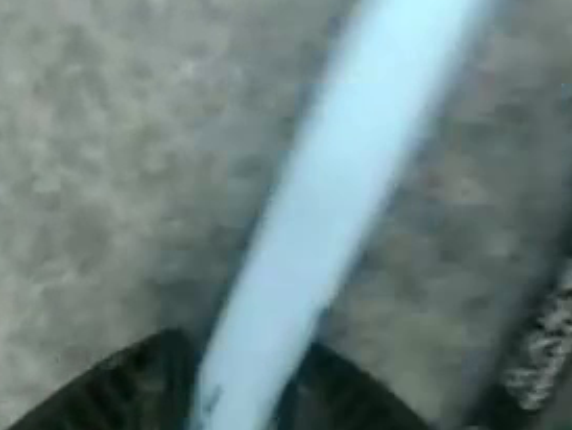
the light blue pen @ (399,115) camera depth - 9.1 centimeters
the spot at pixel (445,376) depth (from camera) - 11.5 centimeters
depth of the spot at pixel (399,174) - 10.4 centimeters
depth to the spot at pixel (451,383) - 11.6 centimeters
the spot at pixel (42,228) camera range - 10.7 centimeters
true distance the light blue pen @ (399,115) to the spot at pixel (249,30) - 1.9 centimeters
